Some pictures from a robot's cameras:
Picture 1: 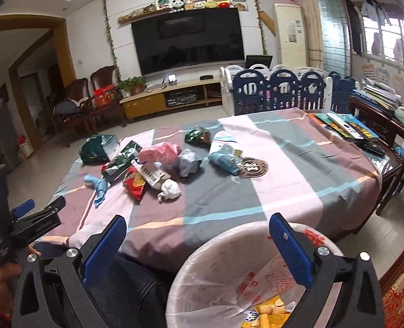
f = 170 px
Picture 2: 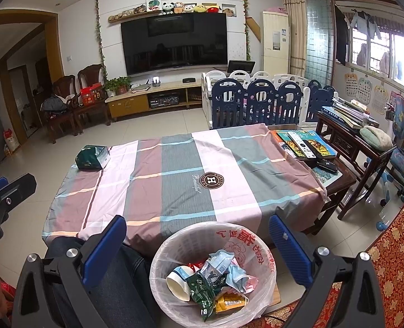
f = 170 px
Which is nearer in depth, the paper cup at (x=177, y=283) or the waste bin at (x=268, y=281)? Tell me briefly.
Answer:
The waste bin.
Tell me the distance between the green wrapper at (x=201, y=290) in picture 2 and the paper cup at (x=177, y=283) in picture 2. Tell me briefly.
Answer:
Estimated: 6 cm.
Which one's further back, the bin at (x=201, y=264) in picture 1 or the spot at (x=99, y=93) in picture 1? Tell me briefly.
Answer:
The spot at (x=99, y=93) in picture 1 is further.
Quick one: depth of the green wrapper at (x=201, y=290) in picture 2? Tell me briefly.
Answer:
32 cm or so.
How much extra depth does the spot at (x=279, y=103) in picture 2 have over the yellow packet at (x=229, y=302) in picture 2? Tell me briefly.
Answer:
Something like 144 cm.
